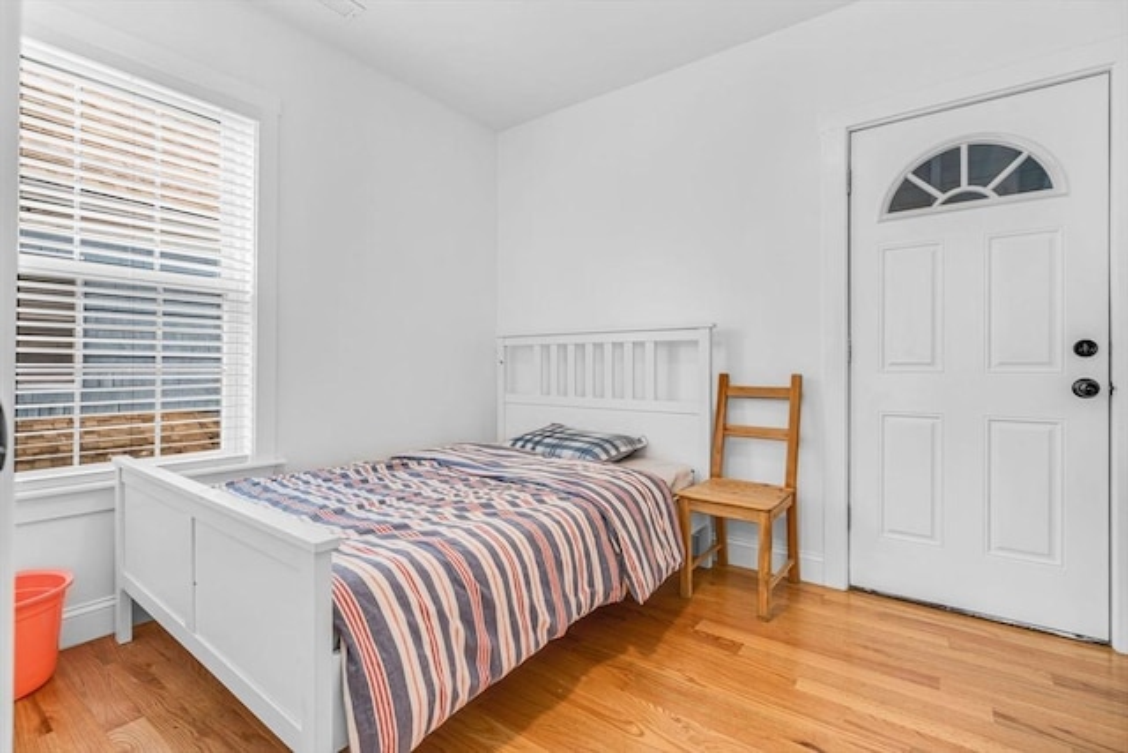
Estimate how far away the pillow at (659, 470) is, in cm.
265.8
